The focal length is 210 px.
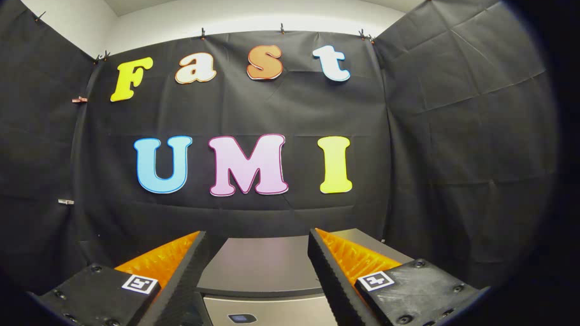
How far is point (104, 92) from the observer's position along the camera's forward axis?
34.47 inches

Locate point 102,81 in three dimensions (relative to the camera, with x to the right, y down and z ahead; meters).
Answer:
(-1.266, -0.625, 0.880)

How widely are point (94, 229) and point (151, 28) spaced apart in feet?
7.005

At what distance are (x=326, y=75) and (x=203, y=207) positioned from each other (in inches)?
38.91

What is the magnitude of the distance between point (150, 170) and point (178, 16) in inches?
73.40

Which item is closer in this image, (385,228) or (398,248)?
(398,248)

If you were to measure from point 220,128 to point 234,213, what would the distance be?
459 millimetres

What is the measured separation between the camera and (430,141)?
74.5 centimetres

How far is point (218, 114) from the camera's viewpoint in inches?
37.15

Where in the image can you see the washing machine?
(260, 272)

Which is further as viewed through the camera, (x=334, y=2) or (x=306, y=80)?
(x=334, y=2)

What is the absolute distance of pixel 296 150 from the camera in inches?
37.67

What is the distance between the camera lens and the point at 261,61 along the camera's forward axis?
1.004 metres

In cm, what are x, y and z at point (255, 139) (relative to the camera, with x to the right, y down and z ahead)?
(-15.6, -12.6, 94.6)

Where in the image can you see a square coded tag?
(140, 283)

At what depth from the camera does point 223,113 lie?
3.107 feet

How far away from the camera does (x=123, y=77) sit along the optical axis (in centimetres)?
90.5

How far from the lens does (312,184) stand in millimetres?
945
